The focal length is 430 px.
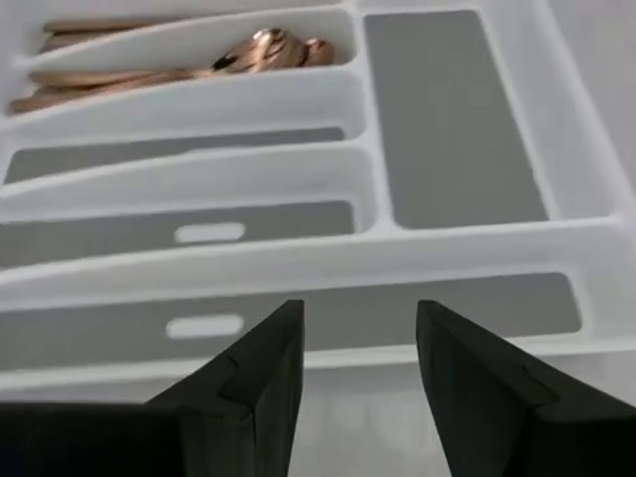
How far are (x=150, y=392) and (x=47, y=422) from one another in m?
0.21

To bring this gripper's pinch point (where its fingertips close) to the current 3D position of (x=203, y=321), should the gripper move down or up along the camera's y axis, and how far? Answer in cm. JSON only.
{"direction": "down", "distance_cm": 2.7}

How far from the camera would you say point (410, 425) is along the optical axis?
213 millimetres

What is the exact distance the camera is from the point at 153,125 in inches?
11.55

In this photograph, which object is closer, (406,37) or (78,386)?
(78,386)

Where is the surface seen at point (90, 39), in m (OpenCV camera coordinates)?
(-0.176, -0.155, 0.331)

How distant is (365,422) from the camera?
8.46 inches

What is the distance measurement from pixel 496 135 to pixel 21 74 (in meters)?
0.34

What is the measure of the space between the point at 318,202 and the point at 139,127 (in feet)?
0.45

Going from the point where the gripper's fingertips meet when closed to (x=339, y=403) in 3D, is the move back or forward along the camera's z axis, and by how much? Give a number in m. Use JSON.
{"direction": "forward", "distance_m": 0.111}

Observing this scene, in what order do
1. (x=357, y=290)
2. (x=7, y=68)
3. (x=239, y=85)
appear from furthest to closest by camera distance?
(x=7, y=68), (x=239, y=85), (x=357, y=290)

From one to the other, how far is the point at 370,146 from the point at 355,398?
13.5 cm

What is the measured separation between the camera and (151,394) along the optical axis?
8.87 inches

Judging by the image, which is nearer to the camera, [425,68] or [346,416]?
[346,416]

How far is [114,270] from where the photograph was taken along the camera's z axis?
0.736 feet

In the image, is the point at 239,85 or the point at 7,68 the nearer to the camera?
the point at 239,85

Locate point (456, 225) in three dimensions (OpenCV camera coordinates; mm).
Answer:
(84, -8, 259)

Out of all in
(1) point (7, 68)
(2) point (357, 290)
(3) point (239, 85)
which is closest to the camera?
(2) point (357, 290)

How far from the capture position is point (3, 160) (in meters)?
0.29

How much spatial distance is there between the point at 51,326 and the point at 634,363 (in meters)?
0.32

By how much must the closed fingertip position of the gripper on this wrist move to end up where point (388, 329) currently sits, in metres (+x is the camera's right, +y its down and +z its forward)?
(0.027, 0.030, 0.124)

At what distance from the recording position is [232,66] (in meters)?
0.29

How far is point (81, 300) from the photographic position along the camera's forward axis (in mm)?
244

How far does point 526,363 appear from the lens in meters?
0.07

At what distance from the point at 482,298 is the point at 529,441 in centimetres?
19.1

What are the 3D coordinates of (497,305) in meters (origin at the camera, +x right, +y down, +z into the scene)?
(0.100, 0.037, 0.236)

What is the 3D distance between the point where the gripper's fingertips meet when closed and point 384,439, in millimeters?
131
